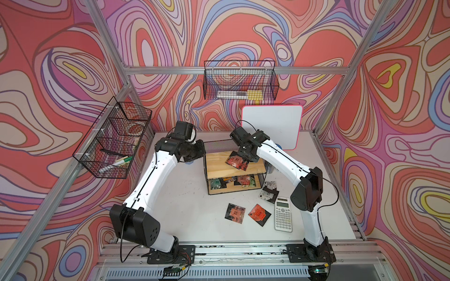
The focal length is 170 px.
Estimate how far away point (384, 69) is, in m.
0.726
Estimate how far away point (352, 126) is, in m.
0.903
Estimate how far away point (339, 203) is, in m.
0.902
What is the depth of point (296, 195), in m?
0.539
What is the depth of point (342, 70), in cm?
90.9
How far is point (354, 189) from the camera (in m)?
0.903
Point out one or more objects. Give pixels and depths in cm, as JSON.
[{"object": "white patterned tea bag", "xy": [269, 192], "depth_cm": 92.2}, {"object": "black wire two-tier shelf", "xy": [222, 176], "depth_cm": 80.3}, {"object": "yellow sticky notes", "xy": [252, 93], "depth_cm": 92.4}, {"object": "green tea bag lower shelf", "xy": [215, 183], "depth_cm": 94.6}]
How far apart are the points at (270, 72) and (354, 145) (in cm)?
58.1
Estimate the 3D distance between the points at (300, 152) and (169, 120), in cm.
90.6
